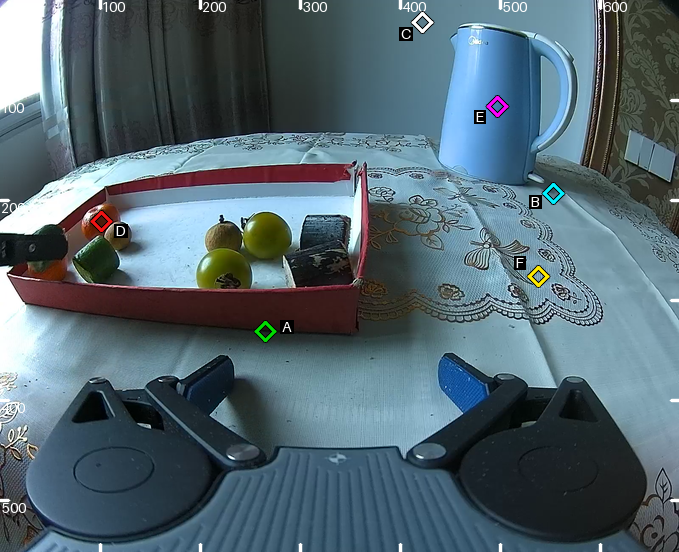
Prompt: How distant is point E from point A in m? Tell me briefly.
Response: The Euclidean distance from point A to point E measures 0.396 m.

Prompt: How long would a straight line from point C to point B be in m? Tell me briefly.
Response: The estimated distance from point B to point C is 0.852 m.

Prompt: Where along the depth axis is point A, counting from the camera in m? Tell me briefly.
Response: The distance from the camera to point A is 0.175 m.

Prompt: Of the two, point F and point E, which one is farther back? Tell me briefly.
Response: Looking at point F and point E, the one further back is point E.

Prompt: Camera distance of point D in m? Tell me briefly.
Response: From where the picture was taken, point D is about 0.244 m away.

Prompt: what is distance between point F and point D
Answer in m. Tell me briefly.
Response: Point F and point D are 0.397 m apart.

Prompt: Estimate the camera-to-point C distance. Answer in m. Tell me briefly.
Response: From the viewpoint of this photo, point C is 0.774 m away.

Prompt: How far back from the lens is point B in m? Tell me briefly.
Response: Relative to the camera, point B sits at a depth of 0.374 m.

